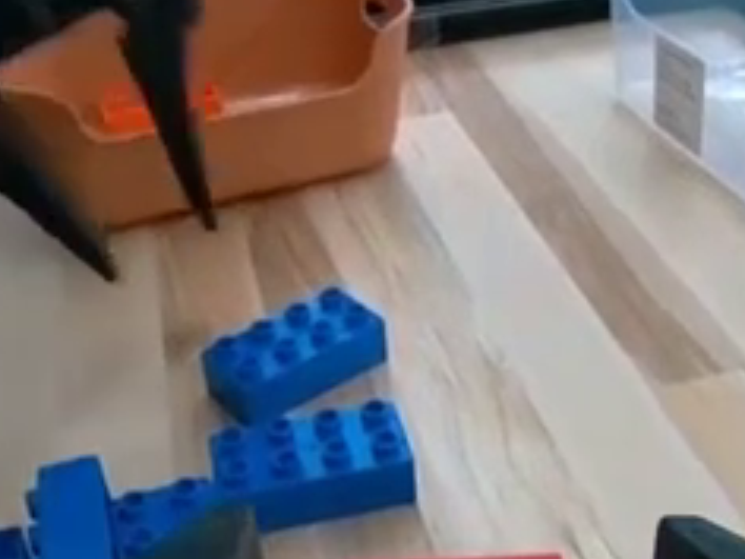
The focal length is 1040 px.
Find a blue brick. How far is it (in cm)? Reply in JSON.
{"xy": [304, 352], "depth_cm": 38.1}
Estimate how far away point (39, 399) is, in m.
0.403
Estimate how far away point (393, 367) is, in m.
0.403
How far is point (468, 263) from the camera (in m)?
0.460
